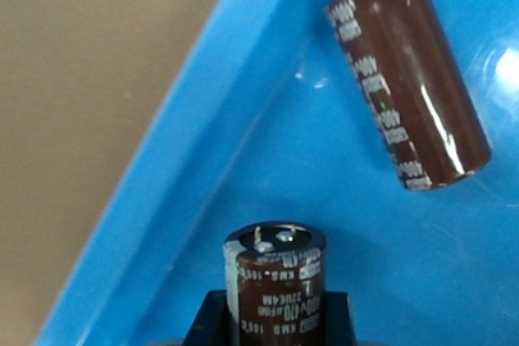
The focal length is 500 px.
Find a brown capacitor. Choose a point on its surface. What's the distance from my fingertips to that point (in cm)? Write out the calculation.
Where the fingertips would meet: at (276, 337), depth ≈ 16.4 cm
Brown capacitor: at (276, 280), depth ≈ 13.4 cm
Forward = object depth - fingertip depth = 13.4 - 16.4 = -3.0 cm
Right of the fingertips ≈ 0.2 cm
Down from the fingertips ≈ -2.7 cm
Straight-line distance = √(forward² + right² + down²) = √((-3.0)² + 0.2² + (-2.7)²) = 4.0 cm
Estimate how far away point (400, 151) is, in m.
0.144
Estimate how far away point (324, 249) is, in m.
0.145
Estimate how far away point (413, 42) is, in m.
0.135
